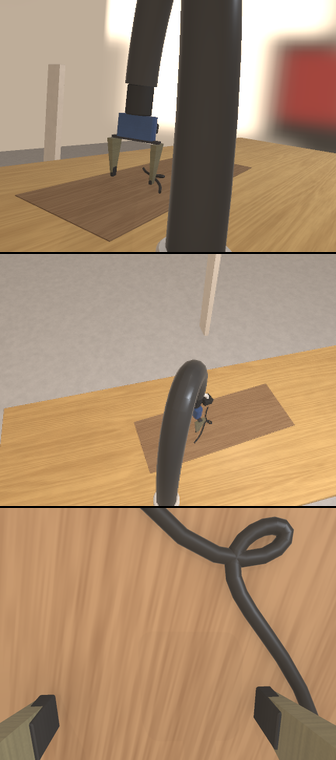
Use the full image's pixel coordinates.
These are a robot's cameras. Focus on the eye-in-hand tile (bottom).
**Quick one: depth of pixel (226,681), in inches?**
Depth: 4.5 in.

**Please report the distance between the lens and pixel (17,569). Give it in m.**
About 0.098 m.

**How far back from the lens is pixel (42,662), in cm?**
It's 10.9 cm away.

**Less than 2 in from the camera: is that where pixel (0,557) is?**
No.

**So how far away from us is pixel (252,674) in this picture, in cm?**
11.4 cm, roughly.

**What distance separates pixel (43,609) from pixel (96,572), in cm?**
Around 2.6 cm, point to point.

